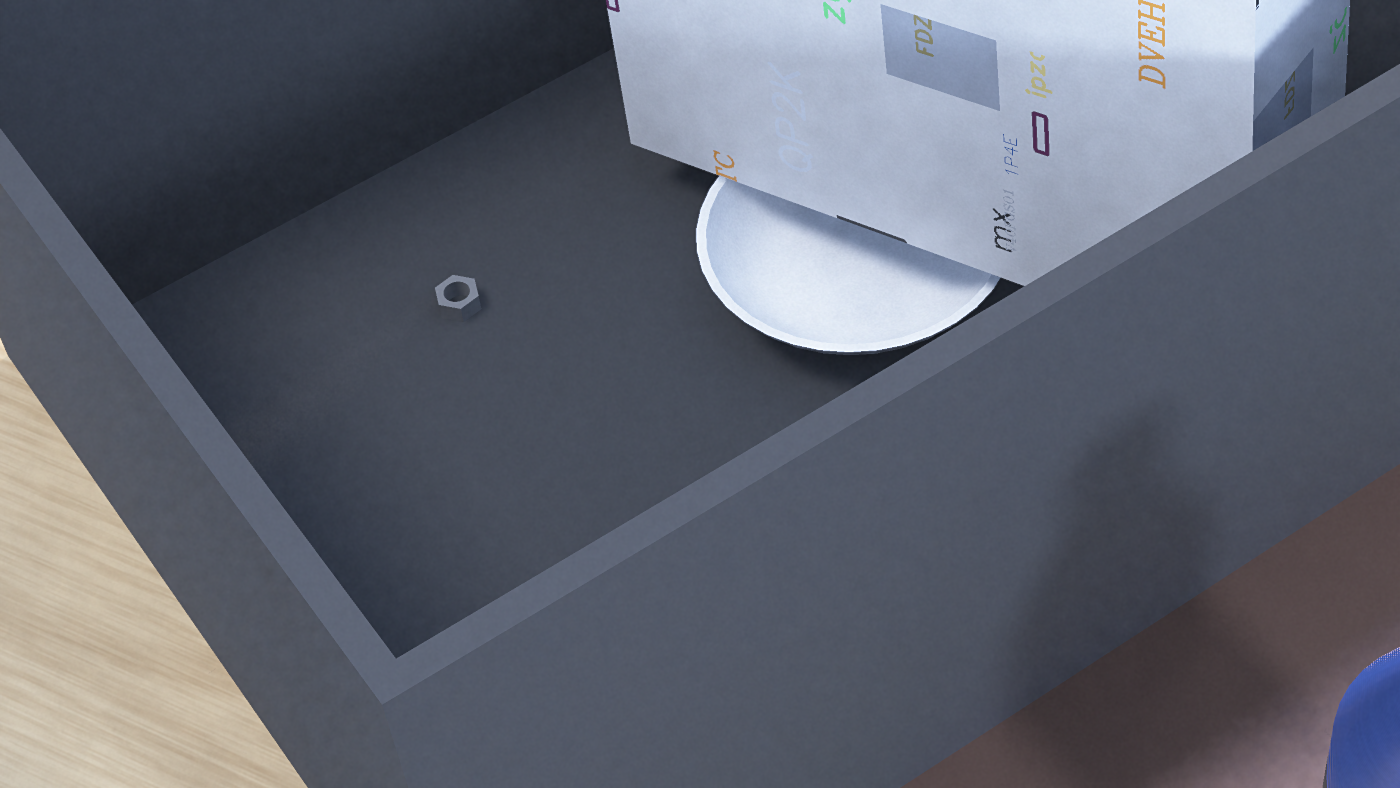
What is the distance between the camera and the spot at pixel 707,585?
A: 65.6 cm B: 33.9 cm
A
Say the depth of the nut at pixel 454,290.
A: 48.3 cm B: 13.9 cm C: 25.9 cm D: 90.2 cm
D
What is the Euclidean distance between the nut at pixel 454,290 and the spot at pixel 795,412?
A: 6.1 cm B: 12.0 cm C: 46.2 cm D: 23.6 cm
B
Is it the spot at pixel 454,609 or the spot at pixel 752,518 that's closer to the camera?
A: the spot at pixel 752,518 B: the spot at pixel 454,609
A
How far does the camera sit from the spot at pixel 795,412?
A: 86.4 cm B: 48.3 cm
A
